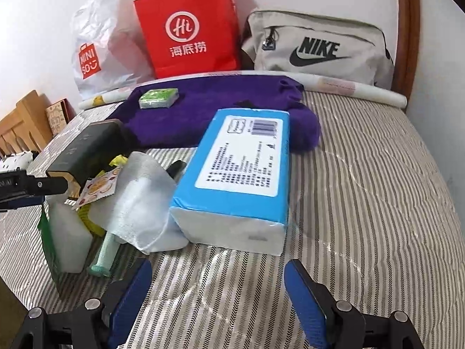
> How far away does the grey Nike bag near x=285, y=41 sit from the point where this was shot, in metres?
0.351 metres.
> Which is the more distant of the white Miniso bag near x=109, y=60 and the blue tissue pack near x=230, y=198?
The white Miniso bag sits farther back.
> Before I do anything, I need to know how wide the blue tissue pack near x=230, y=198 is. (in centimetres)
roughly 8.7 centimetres
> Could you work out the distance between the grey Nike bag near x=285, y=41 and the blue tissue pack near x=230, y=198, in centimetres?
Somewhere around 42.1 centimetres.
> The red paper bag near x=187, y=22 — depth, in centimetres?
Its depth is about 36.8 centimetres.
